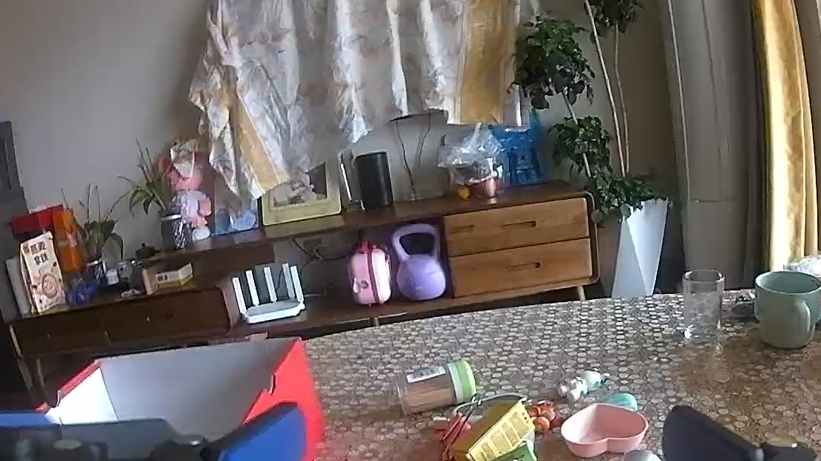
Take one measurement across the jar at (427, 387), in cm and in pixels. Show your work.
Physical span ≈ 8.1 cm
Opposite edges: (398, 394), (474, 378)
Apparent span = √((474 - 398)² + (394 - 378)²) = 78 px
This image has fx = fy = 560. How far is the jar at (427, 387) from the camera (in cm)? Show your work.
Distance from the camera = focal length × physical span / apparent span = 560 × 8.1 / 78 = 58.2 cm
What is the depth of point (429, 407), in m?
0.57
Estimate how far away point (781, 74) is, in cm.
155.0
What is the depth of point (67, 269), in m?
1.97
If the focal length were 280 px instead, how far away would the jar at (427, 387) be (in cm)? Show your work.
Distance from the camera = focal length × physical span / apparent span = 280 × 8.1 / 78 = 29.1 cm
